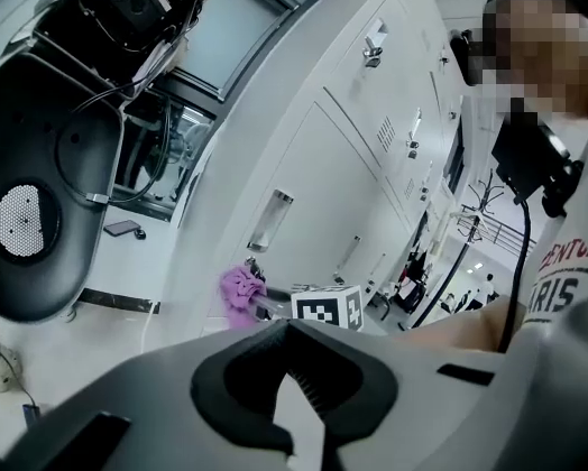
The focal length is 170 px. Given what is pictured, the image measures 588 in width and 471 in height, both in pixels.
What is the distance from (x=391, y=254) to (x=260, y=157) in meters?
0.740

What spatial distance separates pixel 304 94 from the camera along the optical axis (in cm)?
20.7

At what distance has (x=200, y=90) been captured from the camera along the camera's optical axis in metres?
0.611

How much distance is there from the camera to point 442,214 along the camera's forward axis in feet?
4.447

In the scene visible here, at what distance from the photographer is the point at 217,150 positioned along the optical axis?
0.440 m

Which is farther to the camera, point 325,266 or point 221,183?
point 325,266

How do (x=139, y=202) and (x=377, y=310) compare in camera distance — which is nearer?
(x=139, y=202)

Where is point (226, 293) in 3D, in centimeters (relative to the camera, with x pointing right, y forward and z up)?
(-11.4, 26.5, -9.8)

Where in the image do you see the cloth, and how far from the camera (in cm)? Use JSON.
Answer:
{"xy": [241, 292], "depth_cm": 24.9}

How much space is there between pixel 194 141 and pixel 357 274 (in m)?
1.005

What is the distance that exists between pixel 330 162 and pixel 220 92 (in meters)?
0.820

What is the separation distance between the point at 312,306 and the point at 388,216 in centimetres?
48.2

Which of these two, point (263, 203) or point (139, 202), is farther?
point (139, 202)

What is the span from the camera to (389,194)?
1.564ft

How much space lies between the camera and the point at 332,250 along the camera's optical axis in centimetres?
42.3

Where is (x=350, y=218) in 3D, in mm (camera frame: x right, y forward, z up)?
(139, 405, 43)

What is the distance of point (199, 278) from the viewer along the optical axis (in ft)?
0.918

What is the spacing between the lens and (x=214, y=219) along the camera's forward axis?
0.933 ft
